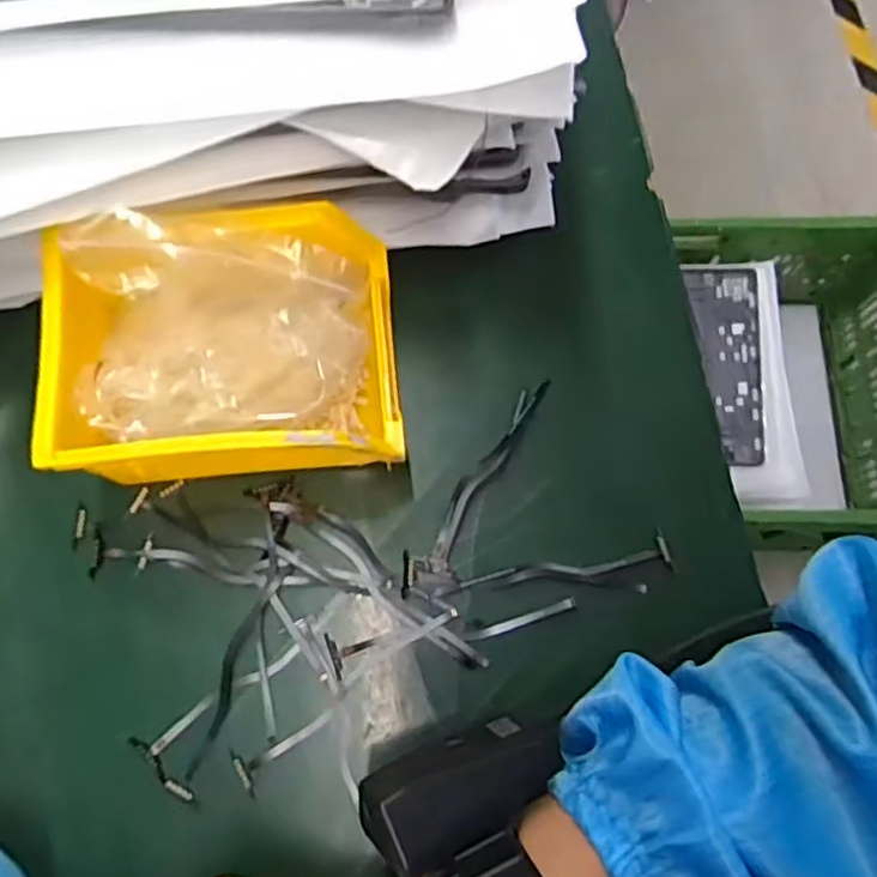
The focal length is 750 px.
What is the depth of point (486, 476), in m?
0.351
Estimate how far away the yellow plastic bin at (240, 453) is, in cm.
32.3
